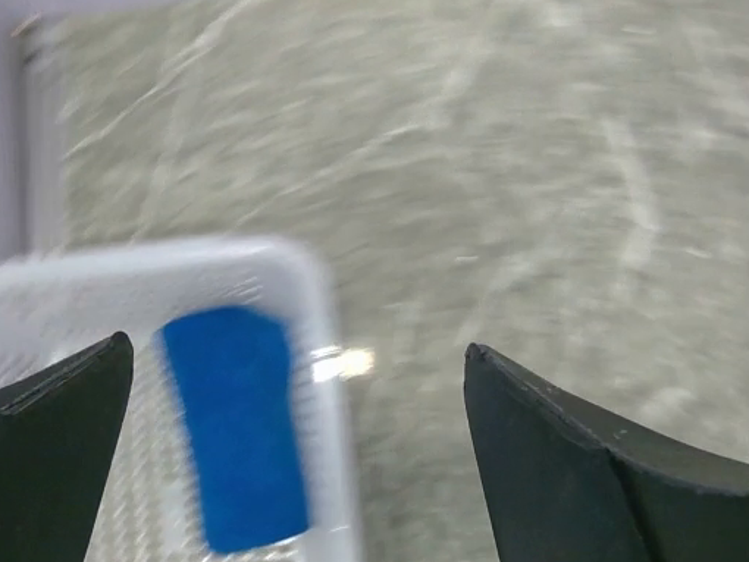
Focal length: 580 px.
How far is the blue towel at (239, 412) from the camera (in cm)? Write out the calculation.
Physical span ≈ 15.4 cm
Opposite edges: (217, 309), (269, 543)
Apparent span = √((269 - 217)² + (543 - 309)²) = 240 px
Distance = focal length · physical span / apparent span = 580 · 15.4 / 240 = 37.2 cm
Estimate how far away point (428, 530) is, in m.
0.412
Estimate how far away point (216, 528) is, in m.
0.370
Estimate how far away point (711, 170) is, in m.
0.454
